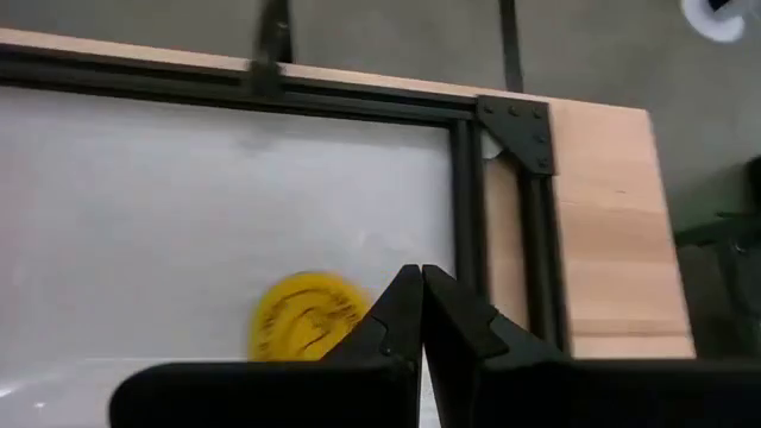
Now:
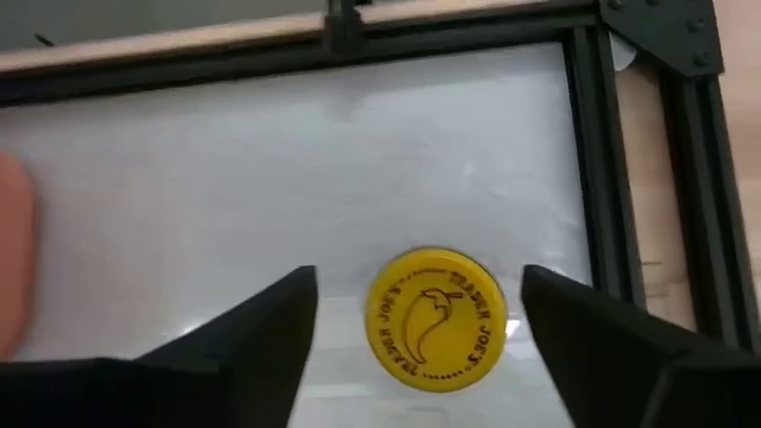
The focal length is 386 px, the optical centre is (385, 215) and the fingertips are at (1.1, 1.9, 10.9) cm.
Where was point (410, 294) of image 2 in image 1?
[294, 311]
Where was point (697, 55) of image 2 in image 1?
[540, 159]
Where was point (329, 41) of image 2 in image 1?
[249, 84]
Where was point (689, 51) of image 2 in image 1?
[535, 155]
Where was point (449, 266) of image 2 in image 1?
[332, 288]
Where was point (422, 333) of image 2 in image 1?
[300, 349]
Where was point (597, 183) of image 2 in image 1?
[465, 243]
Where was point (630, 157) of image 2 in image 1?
[491, 230]
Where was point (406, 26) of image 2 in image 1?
[321, 88]
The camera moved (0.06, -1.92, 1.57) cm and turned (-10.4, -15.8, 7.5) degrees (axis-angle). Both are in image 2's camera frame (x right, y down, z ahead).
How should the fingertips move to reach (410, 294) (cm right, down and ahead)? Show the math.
In image 1: (294, 311)
Lens distortion: small
Without the rotation = (294, 311) rotated by (10.4, 15.8, -7.5) degrees = (411, 241)
Parallax in y = 241 - 294 = -53 px
Pixels from centre = 241 - 215 = 26 px
Depth = (focal length * move down - pixels from centre * move ahead) / parallax = (386 * (-1.92) - 26 * 1.57) / (-53) = (-741.12 - 40.82) / (-53) = -781.94 / (-53) = 14.8 cm
Right of the camera = (x - centre x) * depth / focal length = (410 - 385) * 14.8 / 386 = 1.0 cm
Down from the camera = (y - centre y) * depth / focal length = (294 - 215) * 14.8 / 386 = 3.0 cm
Offset = (right, down, depth) - fingertips = (1.0, 3.0, 14.8) - (1.1, 1.9, 10.9) = (-0.1, 1.1, 3.9) cm
Is that point where the fingertips would close? no
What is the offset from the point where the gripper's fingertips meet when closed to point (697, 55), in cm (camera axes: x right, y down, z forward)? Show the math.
In image 1: (540, 159)
Lens distortion: small
Without the rotation = (540, 159) rotated by (10.4, 15.8, -7.5) degrees = (680, 35)
Parallax in y = 35 - 55 = -20 px
Pixels from centre = 35 - 215 = -180 px
Depth = (focal length * move down - pixels from centre * move ahead) / parallax = (386 * (-1.92) - (-180) * 1.57) / (-20) = (-741.12 - (-282.6)) / (-20) = -458.52 / (-20) = 22.9 cm
Right of the camera ~ 18.8 cm
Down from the camera ~ -9.6 cm
Offset = (right, down, depth) - fingertips = (18.8, -9.6, 22.9) - (1.1, 1.9, 10.9) = (17.7, -11.5, 12.0) cm
Is that point where the fingertips would close? no
